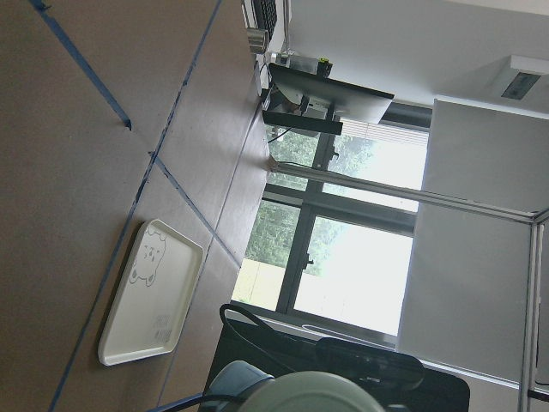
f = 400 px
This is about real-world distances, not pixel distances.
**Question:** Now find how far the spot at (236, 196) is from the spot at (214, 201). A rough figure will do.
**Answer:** Approximately 177 mm

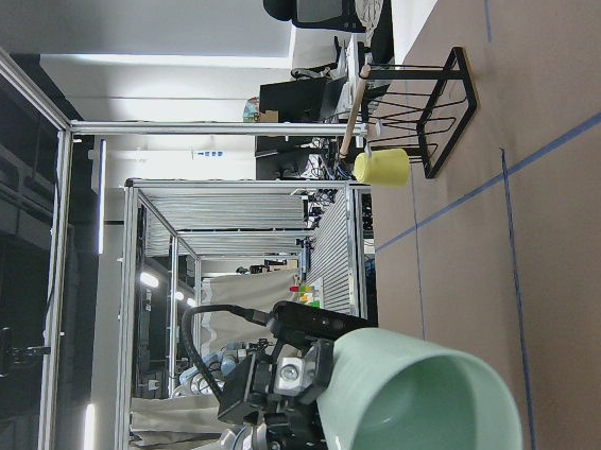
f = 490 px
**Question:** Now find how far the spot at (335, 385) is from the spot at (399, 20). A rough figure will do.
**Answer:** Approximately 1527 mm

